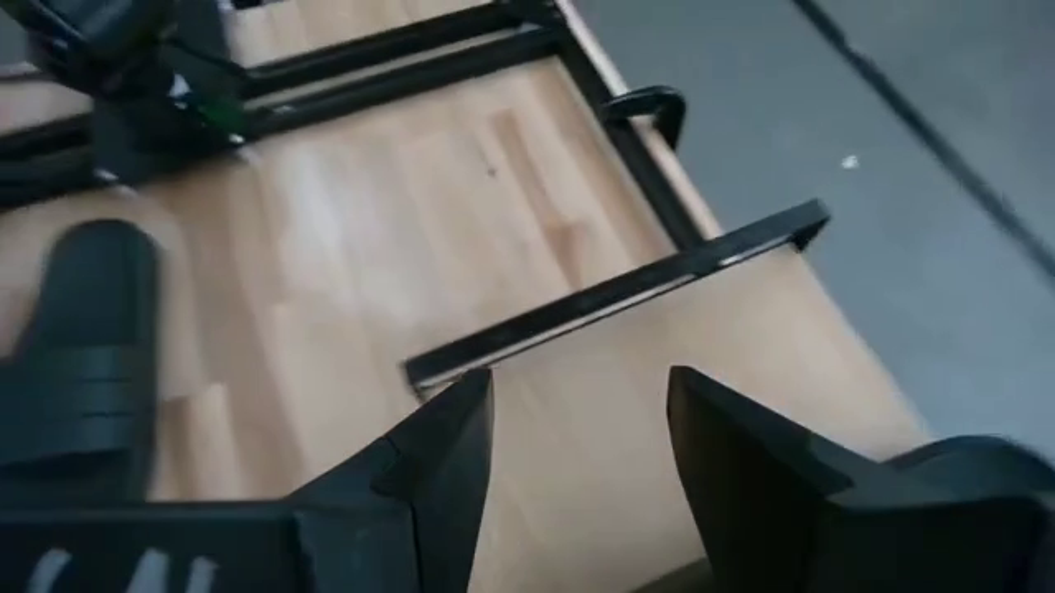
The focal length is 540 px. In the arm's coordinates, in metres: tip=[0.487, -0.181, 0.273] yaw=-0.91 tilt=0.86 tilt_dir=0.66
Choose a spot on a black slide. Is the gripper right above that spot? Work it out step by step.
Black slide: pixel (78, 371)
Going straight down, the gripper lands at: (555, 524)
Error right in the picture ≈ -0.300 m
Error up in the picture ≈ 0.081 m
Picture right, in the arm's axes = (cos(yaw), sin(yaw)) = (cos(-0.91), sin(-0.91)) = (0.614, -0.790)
Picture up, in the arm's axes = (-sin(yaw), cos(yaw)) = (0.790, 0.614)
Move = error right × picture right + error up × picture up = -0.300 × (0.614, -0.790) + 0.081 × (0.790, 0.614) = (-0.120, 0.287) m
New position = tip + move = (0.487, -0.181) + (-0.120, 0.287) = (0.367, 0.106) m
Length of the move = √((-0.120)² + 0.287²) = 0.311 m
Lined up (within 0.02 m)? 0.311 ≥ 0.02, so no
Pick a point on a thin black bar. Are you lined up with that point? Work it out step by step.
Thin black bar: pixel (497, 343)
Going straight down, the gripper lands at: (555, 524)
Error right in the picture ≈ -0.028 m
Error up in the picture ≈ 0.056 m
Picture right, in the arm's axes = (cos(yaw), sin(yaw)) = (cos(-0.91), sin(-0.91)) = (0.614, -0.790)
Picture up, in the arm's axes = (-sin(yaw), cos(yaw)) = (0.790, 0.614)
Move = error right × picture right + error up × picture up = -0.028 × (0.614, -0.790) + 0.056 × (0.790, 0.614) = (0.027, 0.057) m
New position = tip + move = (0.487, -0.181) + (0.027, 0.057) = (0.514, -0.124) m
Length of the move = √(0.027² + 0.057²) = 0.063 m
Lined up (within 0.02 m)? 0.063 ≥ 0.02, so no
